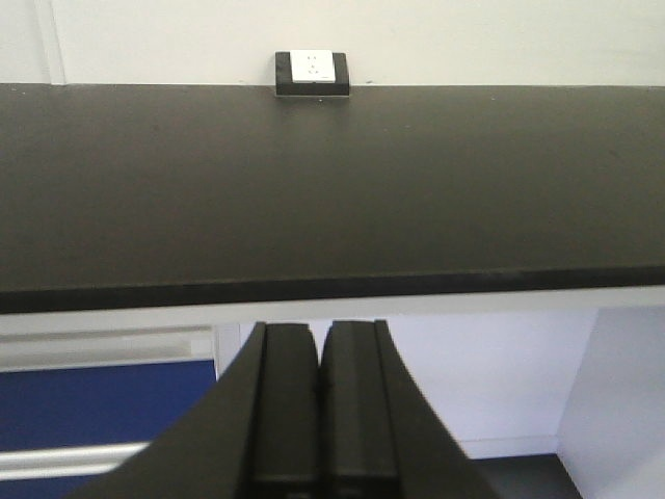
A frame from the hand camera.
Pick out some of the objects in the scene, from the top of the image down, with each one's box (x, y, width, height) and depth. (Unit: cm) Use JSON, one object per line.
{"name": "white electrical outlet", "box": [290, 50, 46, 33], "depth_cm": 101.0}
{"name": "blue drawer cabinet", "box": [0, 360, 215, 139], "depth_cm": 51.3}

